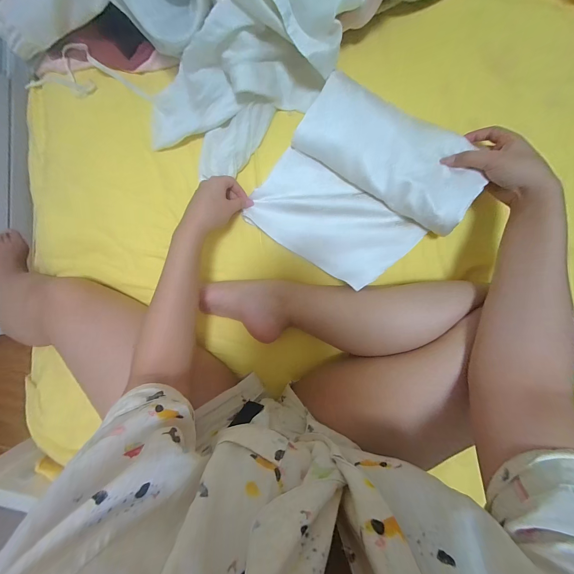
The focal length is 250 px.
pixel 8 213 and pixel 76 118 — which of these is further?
pixel 8 213

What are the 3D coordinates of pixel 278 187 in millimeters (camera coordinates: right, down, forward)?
(-14, -174, 438)

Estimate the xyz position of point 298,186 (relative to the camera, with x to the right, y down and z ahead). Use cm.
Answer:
(2.0, -17.3, 43.4)

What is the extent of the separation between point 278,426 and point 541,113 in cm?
64.0

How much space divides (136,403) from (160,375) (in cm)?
6.9

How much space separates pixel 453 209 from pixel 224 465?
41.9cm

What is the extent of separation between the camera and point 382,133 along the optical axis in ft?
1.221

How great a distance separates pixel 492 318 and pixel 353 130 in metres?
0.318

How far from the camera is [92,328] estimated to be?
43.9cm

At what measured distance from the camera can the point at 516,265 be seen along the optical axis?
0.307 metres

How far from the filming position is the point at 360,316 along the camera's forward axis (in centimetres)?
41.5

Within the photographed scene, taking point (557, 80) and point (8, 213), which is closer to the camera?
point (557, 80)

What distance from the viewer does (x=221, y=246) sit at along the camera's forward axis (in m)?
0.474

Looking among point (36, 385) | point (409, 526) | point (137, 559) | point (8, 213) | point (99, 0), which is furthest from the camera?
point (8, 213)

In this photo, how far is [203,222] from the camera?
1.168 ft

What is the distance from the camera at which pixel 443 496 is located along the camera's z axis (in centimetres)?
22.3

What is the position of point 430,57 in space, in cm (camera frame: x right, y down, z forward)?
(21.9, -35.2, 38.4)

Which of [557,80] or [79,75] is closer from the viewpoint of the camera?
[557,80]

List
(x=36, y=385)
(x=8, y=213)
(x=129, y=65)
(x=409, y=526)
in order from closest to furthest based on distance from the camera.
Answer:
1. (x=409, y=526)
2. (x=129, y=65)
3. (x=36, y=385)
4. (x=8, y=213)

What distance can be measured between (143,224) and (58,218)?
0.621 ft

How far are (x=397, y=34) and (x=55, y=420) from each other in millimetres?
999

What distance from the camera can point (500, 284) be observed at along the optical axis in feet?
1.032

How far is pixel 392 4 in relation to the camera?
1.269 feet
